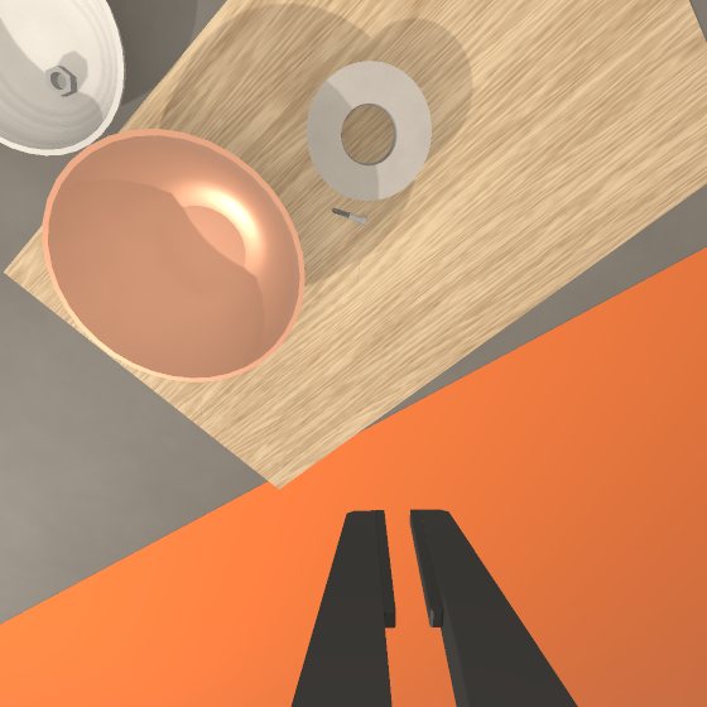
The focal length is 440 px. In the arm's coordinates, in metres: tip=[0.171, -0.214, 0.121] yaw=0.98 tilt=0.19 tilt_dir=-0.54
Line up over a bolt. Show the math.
Bolt: pixel (350, 216)
Going straight down, the gripper lands at: (364, 268)
Gap right in the image ≈ -0.008 m
Gap up in the image ≈ 0.035 m
Image right, in the arm's axes = (cos(yaw), sin(yaw)) = (cos(0.98), sin(0.98)) = (0.557, 0.830)
Image up, in the arm's axes = (-sin(yaw), cos(yaw)) = (-0.830, 0.557)
Move = gap right × image right + gap up × image up = -0.008 × (0.557, 0.830) + 0.035 × (-0.830, 0.557) = (-0.034, 0.013) m
New position = tip + move = (0.171, -0.214) + (-0.034, 0.013) = (0.137, -0.201) m
Distance to move = √((-0.034)² + 0.013²) = 0.036 m
Lined up before moving (within 0.02 m)? 0.036 ≥ 0.02, so no
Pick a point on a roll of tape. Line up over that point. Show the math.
Roll of tape: pixel (404, 116)
Going straight down, the gripper lands at: (364, 268)
Gap right in the image ≈ 0.023 m
Gap up in the image ≈ 0.091 m
Image right, in the arm's axes = (cos(yaw), sin(yaw)) = (cos(0.98), sin(0.98)) = (0.557, 0.830)
Image up, in the arm's axes = (-sin(yaw), cos(yaw)) = (-0.830, 0.557)
Move = gap right × image right + gap up × image up = 0.023 × (0.557, 0.830) + 0.091 × (-0.830, 0.557) = (-0.063, 0.070) m
New position = tip + move = (0.171, -0.214) + (-0.063, 0.070) = (0.108, -0.144) m
Distance to move = √((-0.063)² + 0.070²) = 0.094 m
Lined up before moving (within 0.02 m)? 0.094 ≥ 0.02, so no
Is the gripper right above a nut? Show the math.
Nut: pixel (54, 85)
Going straight down, the gripper lands at: (364, 268)
Gap right in the image ≈ -0.173 m
Gap up in the image ≈ 0.110 m
Image right, in the arm's axes = (cos(yaw), sin(yaw)) = (cos(0.98), sin(0.98)) = (0.557, 0.830)
Image up, in the arm's axes = (-sin(yaw), cos(yaw)) = (-0.830, 0.557)
Move = gap right × image right + gap up × image up = -0.173 × (0.557, 0.830) + 0.110 × (-0.830, 0.557) = (-0.188, -0.082) m
New position = tip + move = (0.171, -0.214) + (-0.188, -0.082) = (-0.017, -0.296) m
Distance to move = √((-0.188)² + (-0.082)²) = 0.205 m
Lined up (within 0.02 m)? 0.205 ≥ 0.02, so no
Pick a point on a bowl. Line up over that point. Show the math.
Bowl: pixel (173, 255)
Going straight down, the gripper lands at: (364, 268)
Gap right in the image ≈ -0.127 m
Gap up in the image ≈ 0.012 m
Image right, in the arm's axes = (cos(yaw), sin(yaw)) = (cos(0.98), sin(0.98)) = (0.557, 0.830)
Image up, in the arm's axes = (-sin(yaw), cos(yaw)) = (-0.830, 0.557)
Move = gap right × image right + gap up × image up = -0.127 × (0.557, 0.830) + 0.012 × (-0.830, 0.557) = (-0.081, -0.099) m
New position = tip + move = (0.171, -0.214) + (-0.081, -0.099) = (0.090, -0.313) m
Distance to move = √((-0.081)² + (-0.099)²) = 0.128 m
Lined up before moving (within 0.02 m)? 0.128 ≥ 0.02, so no
